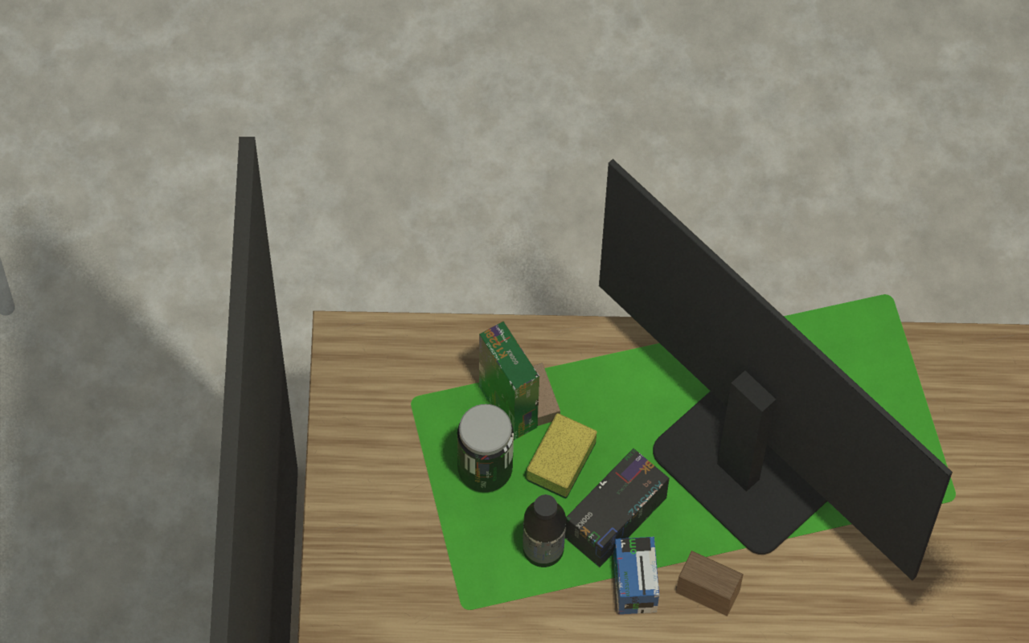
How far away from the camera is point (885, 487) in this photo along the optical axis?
4.10 meters

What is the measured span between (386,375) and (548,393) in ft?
0.74

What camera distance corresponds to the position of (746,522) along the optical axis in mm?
4404

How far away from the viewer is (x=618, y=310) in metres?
5.21

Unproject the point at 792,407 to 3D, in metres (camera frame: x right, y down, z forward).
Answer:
(0.349, 0.108, 4.164)

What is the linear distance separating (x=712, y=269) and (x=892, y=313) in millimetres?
559

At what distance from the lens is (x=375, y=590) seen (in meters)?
4.37

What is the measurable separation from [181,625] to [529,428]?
0.81m

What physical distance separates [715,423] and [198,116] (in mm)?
1271

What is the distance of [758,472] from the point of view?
4.39 metres

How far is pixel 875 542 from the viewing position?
13.961ft

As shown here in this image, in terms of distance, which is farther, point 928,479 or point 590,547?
point 590,547

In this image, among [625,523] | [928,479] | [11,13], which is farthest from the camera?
[11,13]

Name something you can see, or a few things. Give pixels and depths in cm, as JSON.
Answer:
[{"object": "bottle", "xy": [544, 531], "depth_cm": 428.0}, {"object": "box", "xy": [509, 378], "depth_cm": 431.1}]

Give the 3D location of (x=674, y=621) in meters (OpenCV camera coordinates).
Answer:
(0.210, 0.395, 4.356)

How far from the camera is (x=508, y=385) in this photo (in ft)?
14.20

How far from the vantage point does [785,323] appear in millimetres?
4003

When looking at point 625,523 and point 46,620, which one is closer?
point 625,523
